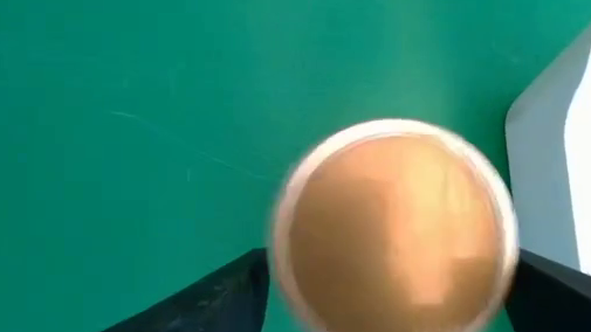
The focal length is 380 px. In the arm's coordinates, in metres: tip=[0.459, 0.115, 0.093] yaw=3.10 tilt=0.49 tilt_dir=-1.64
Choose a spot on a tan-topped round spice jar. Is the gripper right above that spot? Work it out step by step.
Tan-topped round spice jar: pixel (393, 239)
Where the gripper would land: (382, 269)
Gap right in the picture ≈ 0.000 m
Gap up in the picture ≈ 0.008 m
Picture right, in the arm's axes = (cos(yaw), sin(yaw)) = (cos(3.10), sin(3.10)) = (-0.999, 0.042)
Picture up, in the arm's axes = (-sin(yaw), cos(yaw)) = (-0.042, -0.999)
Move = gap right * picture right + gap up * picture up = 0.000 * (-0.999, 0.042) + 0.008 * (-0.042, -0.999) = (0.000, -0.008) m
New position = tip + move = (0.459, 0.115) + (0.000, -0.008) = (0.459, 0.107) m
Length of the move = sqrt(0.000^2 + (-0.008)^2) = 0.008 m
Lined up (within 0.02 m)? 0.008 < 0.02, so yes
